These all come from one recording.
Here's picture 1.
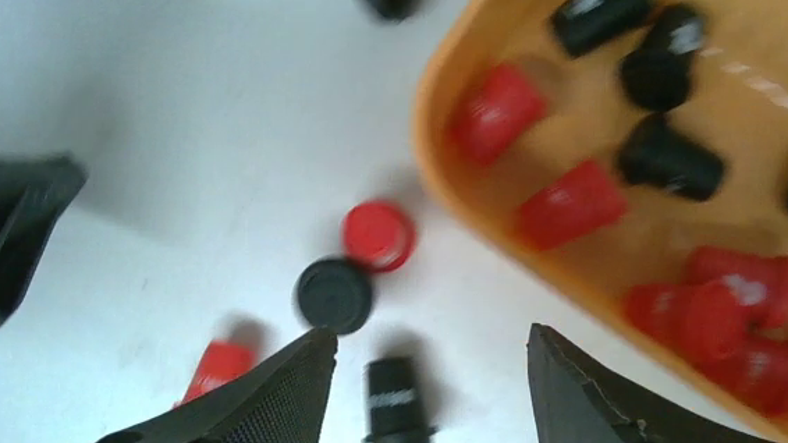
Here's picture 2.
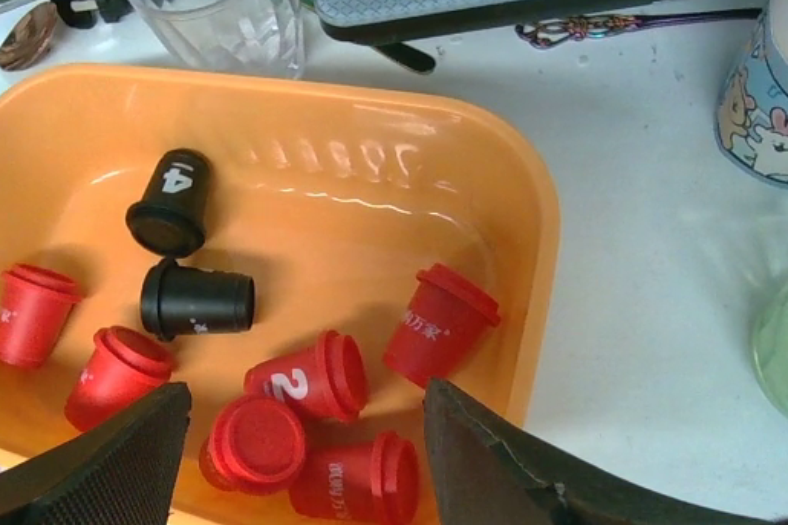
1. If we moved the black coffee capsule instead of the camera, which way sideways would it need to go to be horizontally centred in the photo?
right
